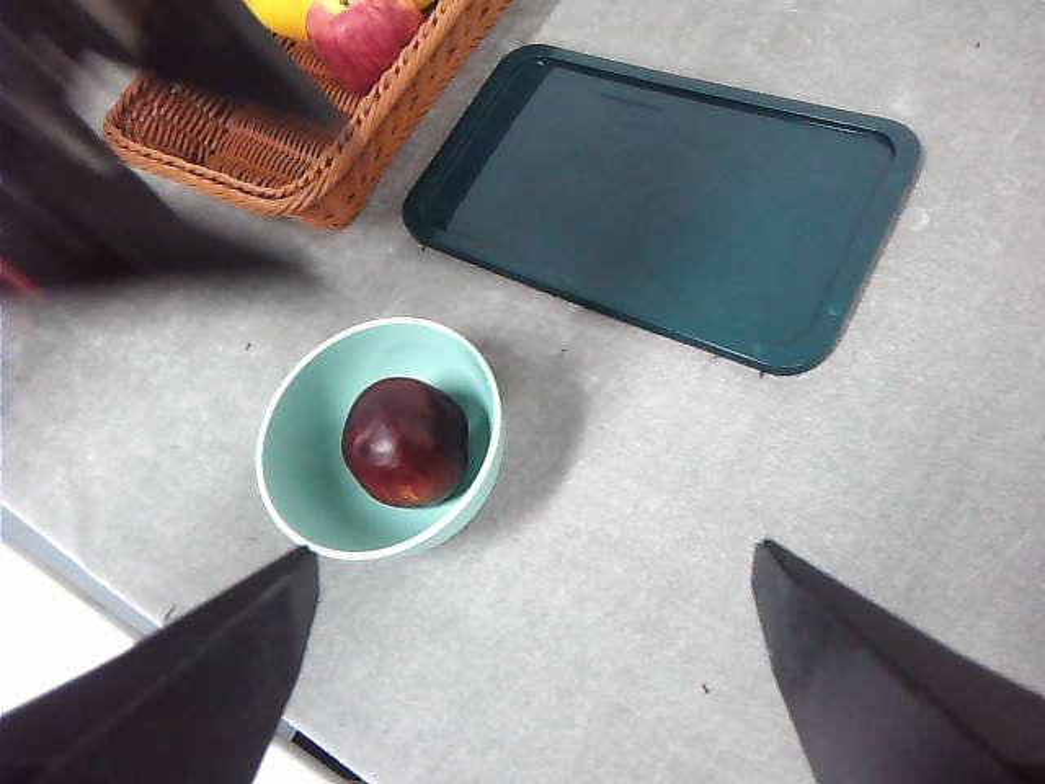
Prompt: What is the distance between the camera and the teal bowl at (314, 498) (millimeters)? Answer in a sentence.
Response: The teal bowl at (314, 498) has a depth from the camera of 363mm.

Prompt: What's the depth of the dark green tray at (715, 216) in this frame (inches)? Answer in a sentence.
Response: From the viewpoint of this photo, the dark green tray at (715, 216) is 16.0in away.

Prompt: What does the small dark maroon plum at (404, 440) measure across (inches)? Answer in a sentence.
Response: For the small dark maroon plum at (404, 440), the width is 2.3in.

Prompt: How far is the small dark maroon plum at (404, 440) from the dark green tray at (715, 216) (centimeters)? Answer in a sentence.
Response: distance from the small dark maroon plum at (404, 440) to the dark green tray at (715, 216) is roughly 21.2cm

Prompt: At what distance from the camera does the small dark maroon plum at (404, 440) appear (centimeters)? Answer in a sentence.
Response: The estimated depth of the small dark maroon plum at (404, 440) from the camera is 33.3cm.

